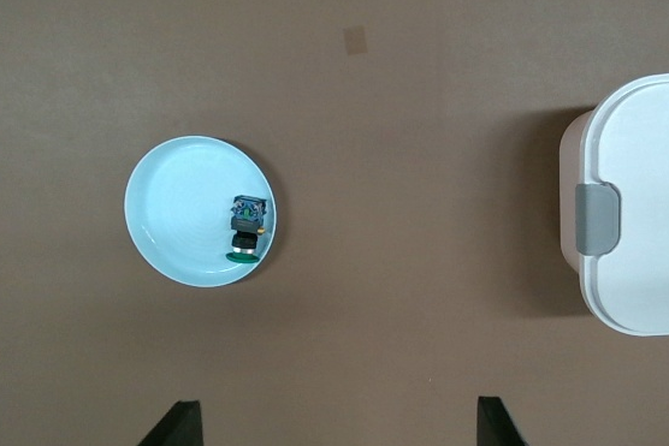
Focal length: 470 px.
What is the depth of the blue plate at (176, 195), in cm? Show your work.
Physical size ≈ 18.7 cm
Edge pixels: (124, 211), (277, 211)
Apparent size = 277 − 124 = 153 px
Distance = focal length × physical size ÷ apparent size = 470 × 18.7 ÷ 153 = 57.4 cm
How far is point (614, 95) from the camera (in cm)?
39.7
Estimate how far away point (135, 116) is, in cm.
55.7
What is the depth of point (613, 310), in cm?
42.7
